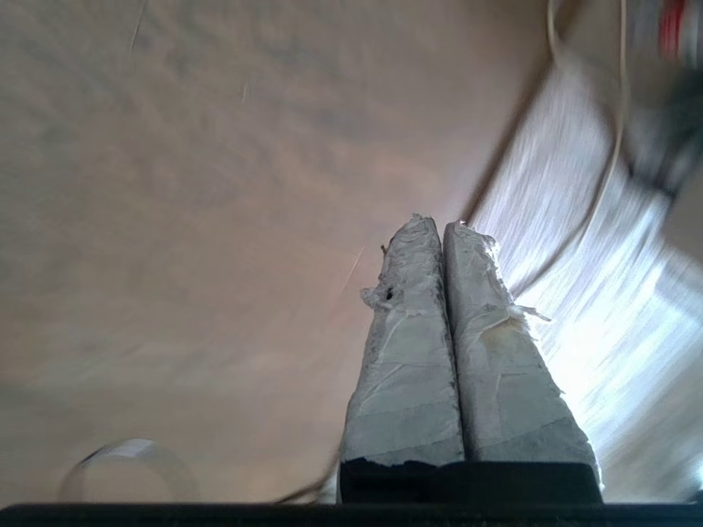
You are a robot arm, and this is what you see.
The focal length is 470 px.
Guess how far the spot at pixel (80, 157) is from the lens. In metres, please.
Close to 0.469 metres.
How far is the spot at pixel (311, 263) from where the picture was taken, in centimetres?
Approximately 61.4 centimetres.
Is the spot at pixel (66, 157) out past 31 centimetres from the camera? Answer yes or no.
Yes.
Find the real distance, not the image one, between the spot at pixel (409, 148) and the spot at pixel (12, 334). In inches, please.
Around 18.8 inches.
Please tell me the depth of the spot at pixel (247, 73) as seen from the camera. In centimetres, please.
Looks like 48.8 centimetres.
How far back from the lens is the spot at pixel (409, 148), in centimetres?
The spot at pixel (409, 148) sits about 59.2 centimetres away.
